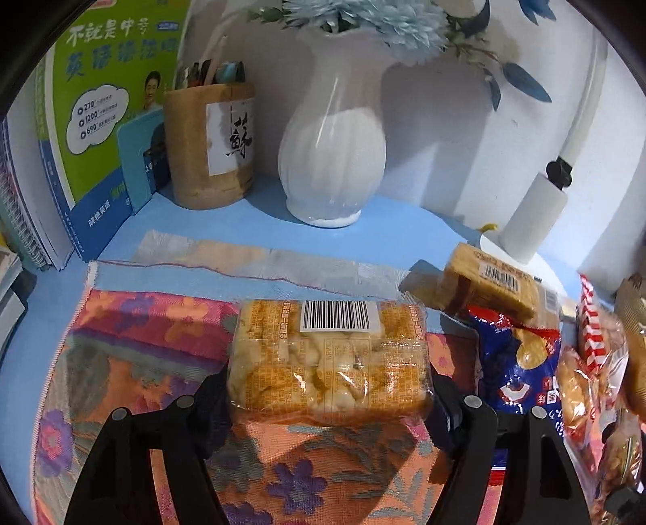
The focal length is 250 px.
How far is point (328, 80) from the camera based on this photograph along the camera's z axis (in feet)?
0.441

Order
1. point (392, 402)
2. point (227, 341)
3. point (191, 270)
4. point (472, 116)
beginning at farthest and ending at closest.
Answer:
point (472, 116) → point (191, 270) → point (227, 341) → point (392, 402)

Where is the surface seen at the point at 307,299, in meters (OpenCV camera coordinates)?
(-0.010, 0.009, 0.149)

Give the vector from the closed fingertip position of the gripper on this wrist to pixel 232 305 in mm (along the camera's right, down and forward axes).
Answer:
(-52, -23, 4)

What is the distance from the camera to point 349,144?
0.525 ft

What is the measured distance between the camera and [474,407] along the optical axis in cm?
6.7

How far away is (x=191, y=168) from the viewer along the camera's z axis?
0.613 ft

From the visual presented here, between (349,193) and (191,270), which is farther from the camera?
(349,193)

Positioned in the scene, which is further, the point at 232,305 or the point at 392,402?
the point at 232,305

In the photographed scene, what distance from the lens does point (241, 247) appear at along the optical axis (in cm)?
18.9

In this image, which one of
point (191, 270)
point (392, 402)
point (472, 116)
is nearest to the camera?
point (392, 402)

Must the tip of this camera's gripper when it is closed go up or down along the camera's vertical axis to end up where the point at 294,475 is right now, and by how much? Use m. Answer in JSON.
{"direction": "down", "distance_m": 0.049}

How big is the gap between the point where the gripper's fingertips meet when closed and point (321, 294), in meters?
0.037

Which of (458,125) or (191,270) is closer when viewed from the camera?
(191,270)

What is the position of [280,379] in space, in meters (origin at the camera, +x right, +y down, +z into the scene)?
(-0.015, 0.034, 0.083)

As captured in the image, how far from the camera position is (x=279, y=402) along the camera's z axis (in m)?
0.079

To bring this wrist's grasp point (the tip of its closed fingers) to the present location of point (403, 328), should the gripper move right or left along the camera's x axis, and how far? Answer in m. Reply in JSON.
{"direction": "right", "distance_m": 0.033}

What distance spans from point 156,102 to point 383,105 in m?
0.246

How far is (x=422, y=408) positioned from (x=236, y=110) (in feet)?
0.797

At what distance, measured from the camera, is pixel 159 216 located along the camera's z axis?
0.207 meters

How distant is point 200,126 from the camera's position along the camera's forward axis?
0.520 ft

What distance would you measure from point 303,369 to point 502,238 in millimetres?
275

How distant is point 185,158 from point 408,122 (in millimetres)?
226

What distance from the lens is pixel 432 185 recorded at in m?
0.262

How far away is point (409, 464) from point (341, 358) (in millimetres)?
71

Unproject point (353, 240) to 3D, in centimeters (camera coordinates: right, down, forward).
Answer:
(2.7, -4.0, 21.8)

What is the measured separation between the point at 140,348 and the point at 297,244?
14.2 cm
